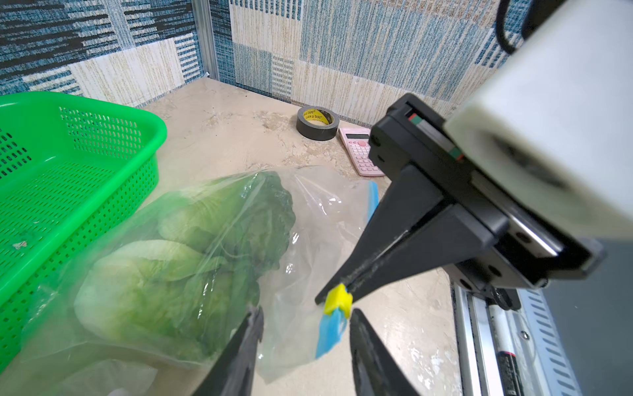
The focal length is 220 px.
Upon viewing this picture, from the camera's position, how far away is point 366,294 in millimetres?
115

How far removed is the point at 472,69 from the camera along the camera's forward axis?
48.7cm

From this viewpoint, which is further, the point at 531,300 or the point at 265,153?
the point at 265,153

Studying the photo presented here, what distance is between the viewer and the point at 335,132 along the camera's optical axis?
54.2 centimetres

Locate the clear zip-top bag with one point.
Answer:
[308, 219]

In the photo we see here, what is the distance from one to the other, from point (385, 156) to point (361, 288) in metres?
0.07

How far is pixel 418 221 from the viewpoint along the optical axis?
11.1 cm

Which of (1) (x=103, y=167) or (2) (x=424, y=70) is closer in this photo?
(1) (x=103, y=167)

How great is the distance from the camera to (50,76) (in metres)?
0.39

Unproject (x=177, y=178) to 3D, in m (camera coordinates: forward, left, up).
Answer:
(0.394, 0.229, 0.023)

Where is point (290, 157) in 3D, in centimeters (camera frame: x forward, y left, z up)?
(47.8, 3.4, 7.0)

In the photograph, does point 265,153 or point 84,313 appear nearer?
point 84,313

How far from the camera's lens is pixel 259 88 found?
0.70 metres

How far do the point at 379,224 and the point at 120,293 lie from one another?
248 millimetres

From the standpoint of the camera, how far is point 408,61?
0.52 meters

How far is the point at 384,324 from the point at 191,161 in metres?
0.41

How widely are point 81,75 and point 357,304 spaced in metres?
0.64

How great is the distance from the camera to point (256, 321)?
0.09 meters

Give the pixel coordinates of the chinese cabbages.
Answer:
(164, 274)
